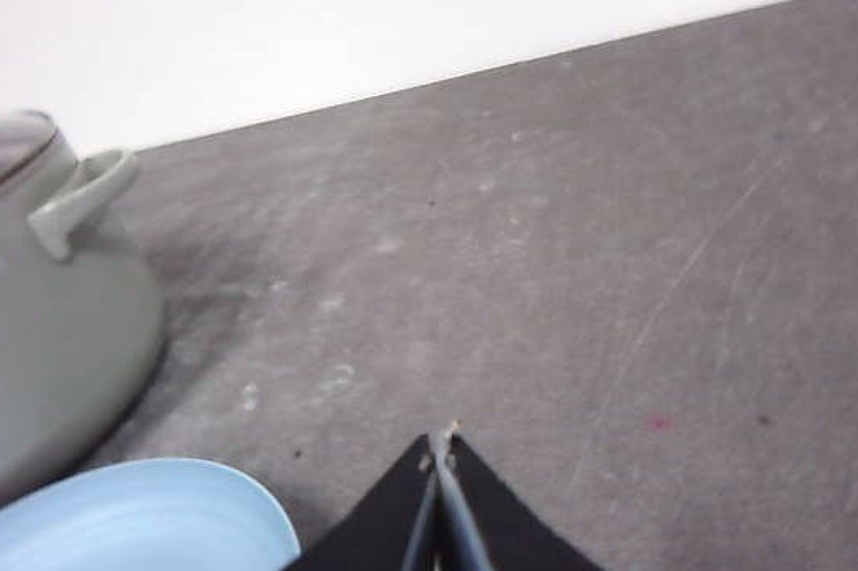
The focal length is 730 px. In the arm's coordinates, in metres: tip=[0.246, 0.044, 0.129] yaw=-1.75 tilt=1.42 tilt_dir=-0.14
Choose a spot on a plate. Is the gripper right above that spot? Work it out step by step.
Plate: pixel (85, 548)
Spot straight below the gripper: below the image
Offset right in the image ≈ -0.182 m
Offset up in the image ≈ 0.117 m
Image right, in the arm's axes = (cos(yaw), sin(yaw)) = (cos(-1.75), sin(-1.75)) = (-0.178, -0.984)
Image up, in the arm's axes = (-sin(yaw), cos(yaw)) = (0.984, -0.178)
Move = offset right × image right + offset up × image up = -0.182 × (-0.178, -0.984) + 0.117 × (0.984, -0.178) = (0.148, 0.158) m
Target = tip + move = (0.246, 0.044) + (0.148, 0.158) = (0.394, 0.202) m
Distance to move = √(0.148² + 0.158²) = 0.216 m
Lined up (within 0.02 m)? 0.216 ≥ 0.02, so no
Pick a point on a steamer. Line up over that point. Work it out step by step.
Steamer: pixel (2, 331)
Spot straight below the gripper: below the image
Offset right in the image ≈ -0.199 m
Offset up in the image ≈ 0.166 m
Image right, in the arm's axes = (cos(yaw), sin(yaw)) = (cos(-1.75), sin(-1.75)) = (-0.178, -0.984)
Image up, in the arm's axes = (-sin(yaw), cos(yaw)) = (0.984, -0.178)
Move = offset right × image right + offset up × image up = -0.199 × (-0.178, -0.984) + 0.166 × (0.984, -0.178) = (0.199, 0.166) m
Target = tip + move = (0.246, 0.044) + (0.199, 0.166) = (0.445, 0.210) m
Distance to move = √(0.199² + 0.166²) = 0.259 m
Lined up before the move (within 0.02 m)? 0.259 ≥ 0.02, so no
